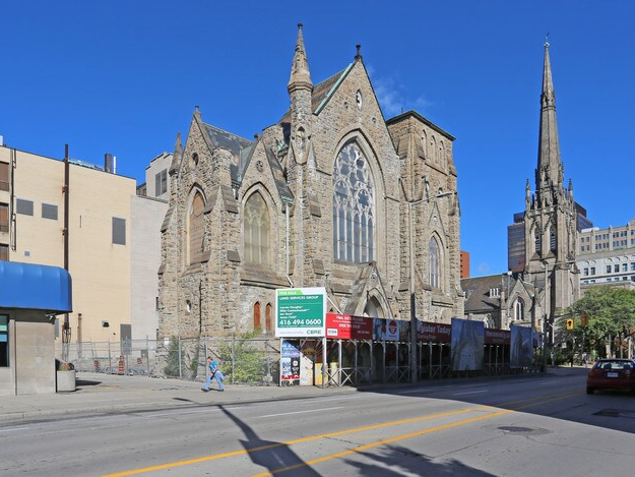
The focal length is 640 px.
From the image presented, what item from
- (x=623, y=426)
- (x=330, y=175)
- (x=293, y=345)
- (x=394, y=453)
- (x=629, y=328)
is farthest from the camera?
(x=629, y=328)

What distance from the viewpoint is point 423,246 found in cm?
4678

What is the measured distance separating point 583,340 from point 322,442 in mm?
68924

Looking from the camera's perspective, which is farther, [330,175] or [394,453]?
[330,175]

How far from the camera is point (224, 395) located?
2283 centimetres

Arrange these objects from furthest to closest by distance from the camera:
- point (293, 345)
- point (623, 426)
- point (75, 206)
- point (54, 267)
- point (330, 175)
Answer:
point (75, 206) > point (330, 175) > point (293, 345) > point (54, 267) > point (623, 426)

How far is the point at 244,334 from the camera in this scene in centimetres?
3231

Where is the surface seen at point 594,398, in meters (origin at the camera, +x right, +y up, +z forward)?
(9.17, -5.27, 21.06)

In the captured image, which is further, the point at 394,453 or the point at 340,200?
the point at 340,200

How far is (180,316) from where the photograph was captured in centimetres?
3688

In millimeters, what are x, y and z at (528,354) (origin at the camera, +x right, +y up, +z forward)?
(15706, -8607, 47375)

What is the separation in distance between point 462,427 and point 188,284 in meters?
25.6

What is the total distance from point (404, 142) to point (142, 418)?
36.5m

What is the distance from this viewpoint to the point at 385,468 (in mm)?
8766

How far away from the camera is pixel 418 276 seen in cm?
4603

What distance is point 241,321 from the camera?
33094 mm

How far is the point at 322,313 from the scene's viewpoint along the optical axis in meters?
26.7

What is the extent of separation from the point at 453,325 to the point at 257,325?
11431mm

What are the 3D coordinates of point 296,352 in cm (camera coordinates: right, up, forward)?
(-93, -498, 2789)

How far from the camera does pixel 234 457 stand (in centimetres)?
946

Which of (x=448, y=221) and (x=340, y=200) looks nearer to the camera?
(x=340, y=200)

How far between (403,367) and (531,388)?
8.45 meters

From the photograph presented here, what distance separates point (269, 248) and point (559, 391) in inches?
699
